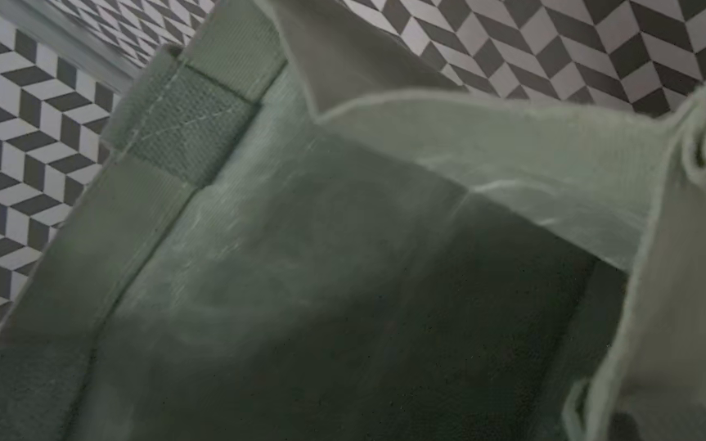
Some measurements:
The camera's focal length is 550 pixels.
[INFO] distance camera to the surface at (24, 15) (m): 0.70
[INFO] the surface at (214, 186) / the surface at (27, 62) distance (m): 0.56
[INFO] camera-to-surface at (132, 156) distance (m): 0.24
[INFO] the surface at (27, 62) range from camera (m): 0.71
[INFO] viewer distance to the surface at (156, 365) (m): 0.27
